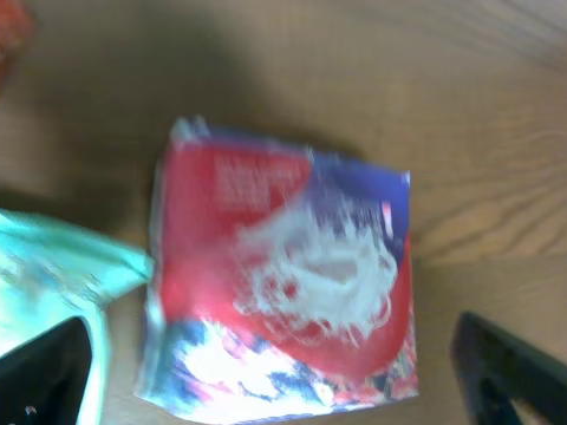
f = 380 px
Tell me the distance from the viewpoint to pixel (523, 221). Answer in cm. Just the number. 34.5
Check the photo: how much farther is pixel (519, 93) than pixel (150, 77), in cm? Just the number. 17.2
what is distance of pixel (434, 193) to the camera
Answer in cm. Just the number. 29.8
